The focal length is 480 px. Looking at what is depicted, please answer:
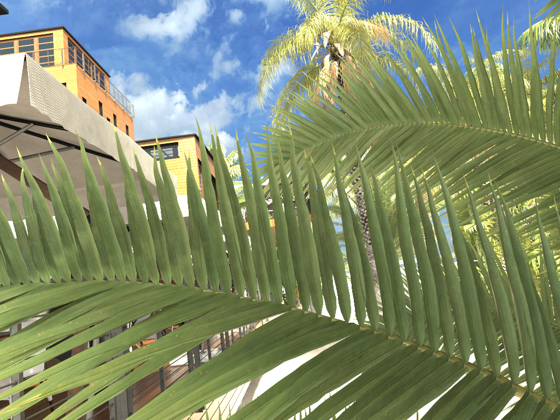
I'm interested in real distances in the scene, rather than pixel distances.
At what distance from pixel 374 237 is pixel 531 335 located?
0.22 meters

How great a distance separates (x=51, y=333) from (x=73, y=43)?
36234mm

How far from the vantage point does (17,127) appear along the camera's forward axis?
3.45 meters

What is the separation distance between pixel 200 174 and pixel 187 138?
6.08 ft

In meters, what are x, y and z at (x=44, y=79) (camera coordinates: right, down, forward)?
(-0.99, -0.51, 2.04)

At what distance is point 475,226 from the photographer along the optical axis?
857 centimetres

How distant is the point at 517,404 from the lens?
18.8 inches

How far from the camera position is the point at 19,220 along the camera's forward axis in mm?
822

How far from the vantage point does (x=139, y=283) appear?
68cm

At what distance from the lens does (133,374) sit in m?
0.50

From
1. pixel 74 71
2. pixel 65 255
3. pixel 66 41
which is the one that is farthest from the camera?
pixel 66 41

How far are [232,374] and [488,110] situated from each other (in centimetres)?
116

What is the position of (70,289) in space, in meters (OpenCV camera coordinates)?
(-0.28, 0.12, 0.65)

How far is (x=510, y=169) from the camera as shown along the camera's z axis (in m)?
1.20

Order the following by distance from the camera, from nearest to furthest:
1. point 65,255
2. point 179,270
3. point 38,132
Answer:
point 179,270
point 65,255
point 38,132

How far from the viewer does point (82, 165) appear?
396 centimetres

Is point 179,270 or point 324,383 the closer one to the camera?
point 324,383

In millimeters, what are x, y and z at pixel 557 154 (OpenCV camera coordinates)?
(658, -110, 1149)

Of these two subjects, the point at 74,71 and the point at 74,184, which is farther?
the point at 74,71

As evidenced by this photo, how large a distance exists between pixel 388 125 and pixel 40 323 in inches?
49.8

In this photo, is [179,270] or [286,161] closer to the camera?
[179,270]

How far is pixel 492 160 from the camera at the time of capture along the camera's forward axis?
1248 millimetres

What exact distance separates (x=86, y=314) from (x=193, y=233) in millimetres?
206
